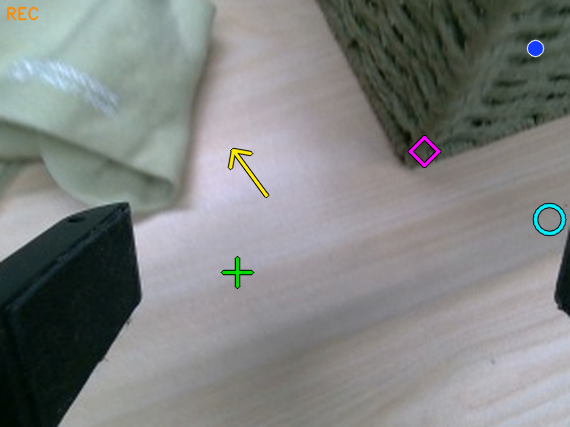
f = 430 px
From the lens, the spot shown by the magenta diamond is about 158 millimetres away.
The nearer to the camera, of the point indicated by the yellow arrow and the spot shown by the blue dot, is the spot shown by the blue dot.
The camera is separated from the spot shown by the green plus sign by 156 millimetres.
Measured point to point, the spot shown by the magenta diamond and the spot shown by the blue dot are 50 millimetres apart.
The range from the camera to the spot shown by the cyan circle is 164 millimetres.
